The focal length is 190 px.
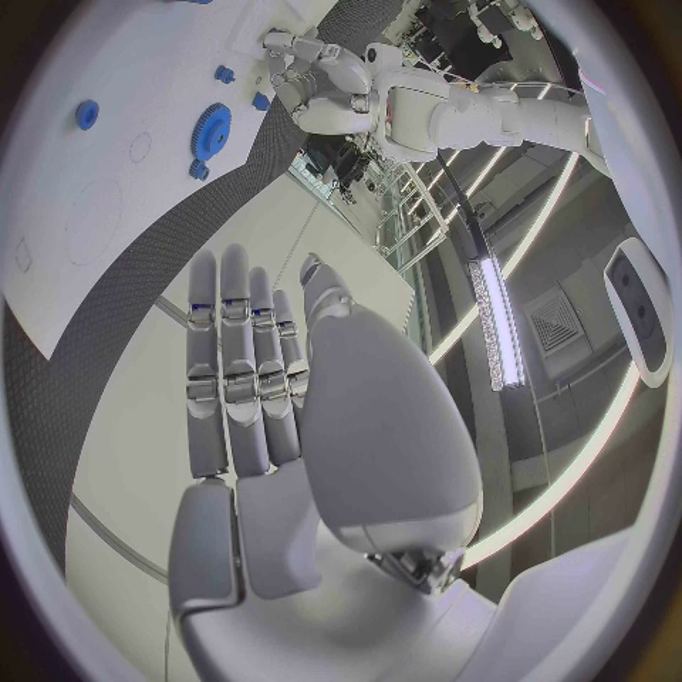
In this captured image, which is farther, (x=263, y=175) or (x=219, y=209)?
(x=263, y=175)

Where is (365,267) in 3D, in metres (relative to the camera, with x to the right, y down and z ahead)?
(0.226, -0.430, 1.362)

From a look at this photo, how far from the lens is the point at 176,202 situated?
0.181 m

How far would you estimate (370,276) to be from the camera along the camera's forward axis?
1.384 metres

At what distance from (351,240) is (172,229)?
1237mm

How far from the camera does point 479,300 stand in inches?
21.50

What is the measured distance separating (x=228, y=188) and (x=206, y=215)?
6.5 centimetres

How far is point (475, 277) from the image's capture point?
1.859 feet

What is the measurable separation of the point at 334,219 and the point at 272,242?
46.7 centimetres

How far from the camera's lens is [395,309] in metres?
1.499

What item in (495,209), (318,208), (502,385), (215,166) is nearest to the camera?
(215,166)

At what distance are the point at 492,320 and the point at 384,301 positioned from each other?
97.3 centimetres

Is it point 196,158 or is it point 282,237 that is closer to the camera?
point 196,158

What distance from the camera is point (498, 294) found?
1.662ft

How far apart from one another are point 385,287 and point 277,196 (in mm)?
945

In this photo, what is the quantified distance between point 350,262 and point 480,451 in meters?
2.098

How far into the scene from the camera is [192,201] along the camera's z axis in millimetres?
222

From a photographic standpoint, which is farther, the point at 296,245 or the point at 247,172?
the point at 296,245

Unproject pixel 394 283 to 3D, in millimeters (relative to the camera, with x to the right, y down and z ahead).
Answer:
(459, -358, 1428)

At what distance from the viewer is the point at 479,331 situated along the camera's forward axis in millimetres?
2066

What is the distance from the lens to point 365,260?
1.350 m

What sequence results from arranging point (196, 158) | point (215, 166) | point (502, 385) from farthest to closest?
point (502, 385) → point (215, 166) → point (196, 158)

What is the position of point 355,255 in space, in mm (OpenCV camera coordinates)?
(151, -498, 1335)
